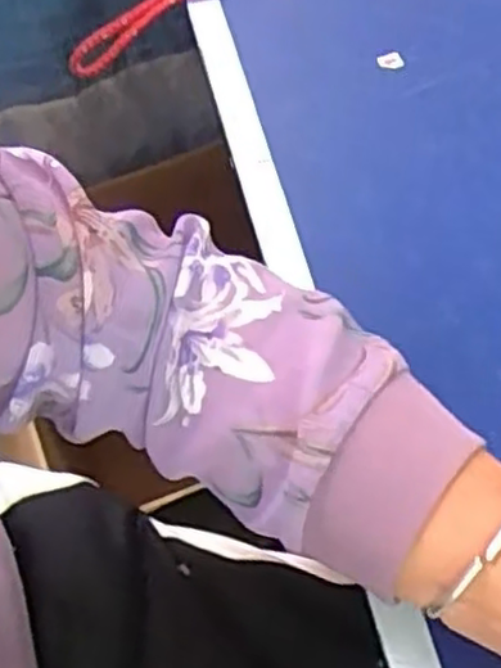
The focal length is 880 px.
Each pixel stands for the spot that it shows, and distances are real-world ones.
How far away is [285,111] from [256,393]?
0.651 feet

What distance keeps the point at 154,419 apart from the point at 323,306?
0.268ft

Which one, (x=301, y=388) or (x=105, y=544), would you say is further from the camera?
(x=105, y=544)

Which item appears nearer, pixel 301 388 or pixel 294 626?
pixel 301 388

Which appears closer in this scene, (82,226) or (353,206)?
(82,226)

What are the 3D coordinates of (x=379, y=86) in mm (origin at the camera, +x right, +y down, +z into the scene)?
(72, -137, 479)

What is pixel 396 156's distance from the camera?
45.9 centimetres

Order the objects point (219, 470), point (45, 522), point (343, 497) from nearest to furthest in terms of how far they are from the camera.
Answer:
point (343, 497) → point (219, 470) → point (45, 522)

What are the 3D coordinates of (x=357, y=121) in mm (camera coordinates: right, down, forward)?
(58, -116, 472)

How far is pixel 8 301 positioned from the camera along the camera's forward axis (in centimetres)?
30.7

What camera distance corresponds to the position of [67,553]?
0.477 metres

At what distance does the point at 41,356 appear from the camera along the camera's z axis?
1.062ft

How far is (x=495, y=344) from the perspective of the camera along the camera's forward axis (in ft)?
1.335

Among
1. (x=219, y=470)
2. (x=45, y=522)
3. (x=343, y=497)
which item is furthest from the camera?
(x=45, y=522)

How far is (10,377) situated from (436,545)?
0.166m

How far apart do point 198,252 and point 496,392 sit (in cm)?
15.0

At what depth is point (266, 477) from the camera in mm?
335

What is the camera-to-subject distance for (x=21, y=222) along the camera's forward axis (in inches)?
12.23

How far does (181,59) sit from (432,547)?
0.508 m

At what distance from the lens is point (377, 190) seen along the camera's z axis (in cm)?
44.8

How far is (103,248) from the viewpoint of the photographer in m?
0.336

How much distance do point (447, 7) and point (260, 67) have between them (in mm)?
118

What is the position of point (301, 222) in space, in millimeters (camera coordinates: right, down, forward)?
(26, -57, 443)
